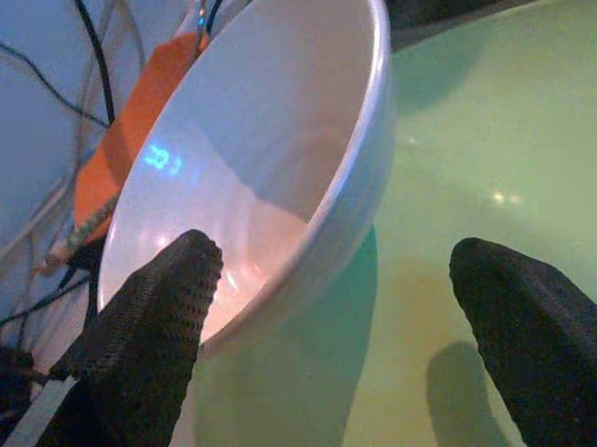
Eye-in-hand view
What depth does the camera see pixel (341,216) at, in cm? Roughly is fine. 8
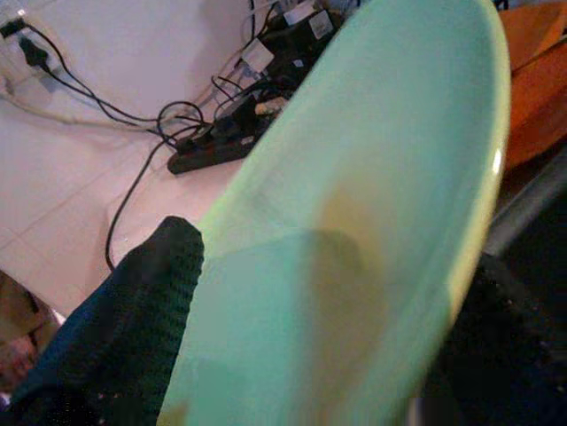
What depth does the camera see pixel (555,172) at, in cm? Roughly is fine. 24
